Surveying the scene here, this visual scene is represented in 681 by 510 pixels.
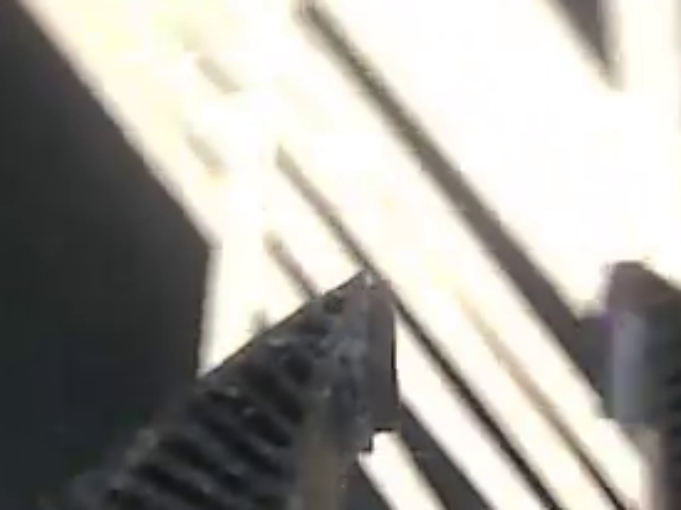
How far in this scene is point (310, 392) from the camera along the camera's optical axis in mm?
116

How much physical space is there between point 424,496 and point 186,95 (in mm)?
78

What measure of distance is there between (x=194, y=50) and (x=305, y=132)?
2.0 centimetres

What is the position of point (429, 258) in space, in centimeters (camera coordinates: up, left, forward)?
(-0.1, -1.4, 17.6)

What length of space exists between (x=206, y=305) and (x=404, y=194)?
0.04 m

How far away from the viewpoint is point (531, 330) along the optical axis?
179 mm

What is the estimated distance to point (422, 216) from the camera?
0.568ft

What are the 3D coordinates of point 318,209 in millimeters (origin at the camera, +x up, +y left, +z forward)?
(7, 3, 175)

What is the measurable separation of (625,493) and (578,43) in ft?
0.26

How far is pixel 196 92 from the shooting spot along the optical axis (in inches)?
6.69

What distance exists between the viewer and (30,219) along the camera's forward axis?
18.2cm

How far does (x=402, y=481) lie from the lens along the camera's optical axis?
19.4cm

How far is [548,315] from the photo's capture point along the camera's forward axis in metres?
0.18

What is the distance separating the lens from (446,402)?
18.6cm

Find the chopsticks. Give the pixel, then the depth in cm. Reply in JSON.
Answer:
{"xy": [380, 50], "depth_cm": 16.3}
